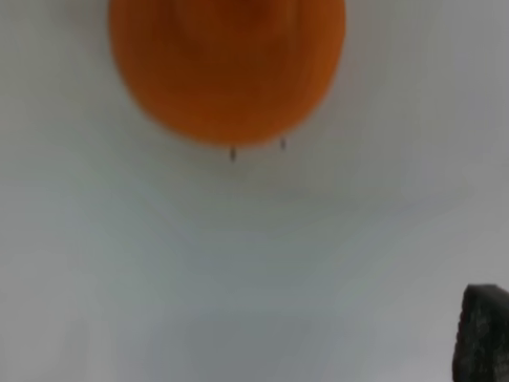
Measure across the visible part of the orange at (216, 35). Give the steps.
True span ≈ 9.1 cm
Opposite edges: (110, 35), (343, 35)
Apparent span = 343 - 110 = 233 px
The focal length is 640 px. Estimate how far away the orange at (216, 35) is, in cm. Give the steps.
Distance from the camera = focal length × true span / apparent span = 640 × 9.1 / 233 = 25.0 cm
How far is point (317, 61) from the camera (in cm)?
24.6
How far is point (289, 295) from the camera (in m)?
0.270
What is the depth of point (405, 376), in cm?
27.2
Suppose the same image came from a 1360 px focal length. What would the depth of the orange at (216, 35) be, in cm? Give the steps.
Distance from the camera = focal length × true span / apparent span = 1360 × 9.1 / 233 = 53.1 cm
